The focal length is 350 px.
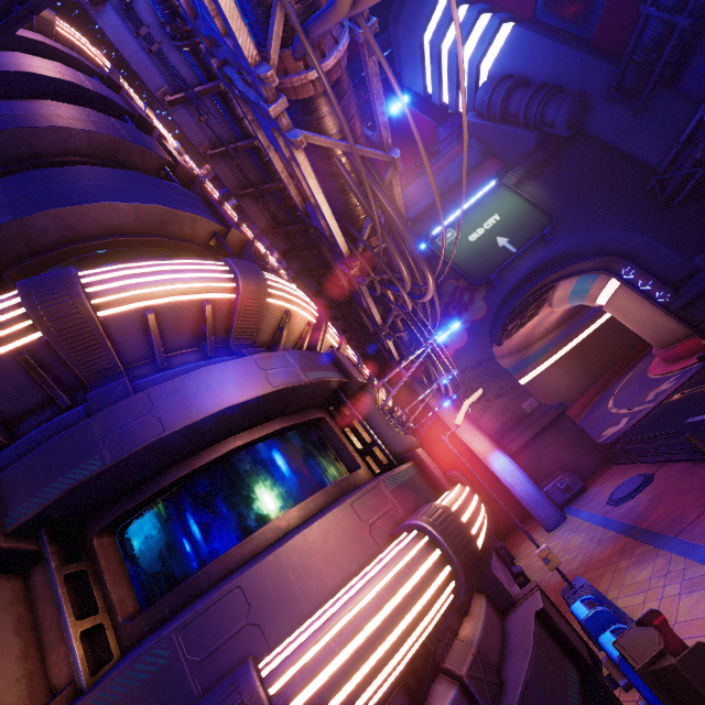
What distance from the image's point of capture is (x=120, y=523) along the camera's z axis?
4.11 metres

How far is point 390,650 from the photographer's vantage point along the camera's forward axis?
278 cm

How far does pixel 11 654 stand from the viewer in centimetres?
323

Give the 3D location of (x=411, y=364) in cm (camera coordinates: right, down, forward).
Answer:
(339, 66, 2027)

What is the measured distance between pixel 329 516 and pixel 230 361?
2.36 m

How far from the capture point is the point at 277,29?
4.83 meters

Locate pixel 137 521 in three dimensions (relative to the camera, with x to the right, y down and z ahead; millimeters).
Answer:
(-2534, 1990, 4148)

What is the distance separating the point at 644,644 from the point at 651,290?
30.3 metres

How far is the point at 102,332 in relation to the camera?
4.29 meters

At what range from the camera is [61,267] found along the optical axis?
20.0 feet

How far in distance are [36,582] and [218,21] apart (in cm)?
756

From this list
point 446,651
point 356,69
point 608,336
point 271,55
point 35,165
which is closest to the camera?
point 446,651

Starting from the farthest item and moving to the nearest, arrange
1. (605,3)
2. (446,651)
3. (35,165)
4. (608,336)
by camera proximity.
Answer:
(608,336) → (605,3) → (35,165) → (446,651)

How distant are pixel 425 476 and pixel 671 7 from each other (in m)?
31.0

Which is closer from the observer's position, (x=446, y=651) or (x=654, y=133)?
(x=446, y=651)

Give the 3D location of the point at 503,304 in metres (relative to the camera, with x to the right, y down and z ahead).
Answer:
(11.85, -3.75, 27.58)

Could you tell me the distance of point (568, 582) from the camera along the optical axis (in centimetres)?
889

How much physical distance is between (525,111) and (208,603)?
33.7m

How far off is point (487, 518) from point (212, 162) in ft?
36.3

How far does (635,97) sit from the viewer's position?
24719 mm

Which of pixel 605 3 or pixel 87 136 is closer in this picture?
pixel 87 136

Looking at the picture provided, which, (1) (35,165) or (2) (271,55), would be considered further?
(1) (35,165)

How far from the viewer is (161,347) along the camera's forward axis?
4.72 metres
